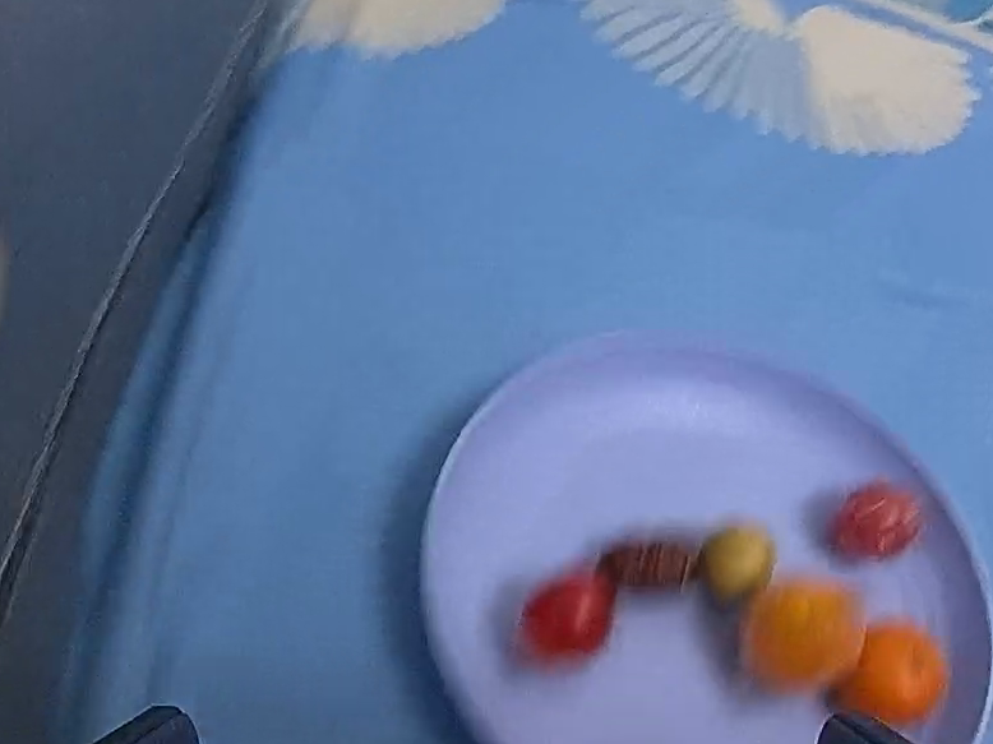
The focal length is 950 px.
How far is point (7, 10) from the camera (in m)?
0.23
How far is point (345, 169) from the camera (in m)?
0.41
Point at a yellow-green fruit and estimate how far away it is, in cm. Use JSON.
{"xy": [737, 559], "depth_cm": 30.2}
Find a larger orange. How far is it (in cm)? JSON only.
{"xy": [800, 628], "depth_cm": 27.8}
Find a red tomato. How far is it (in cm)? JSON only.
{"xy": [567, 617], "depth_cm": 27.5}
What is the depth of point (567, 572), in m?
0.28
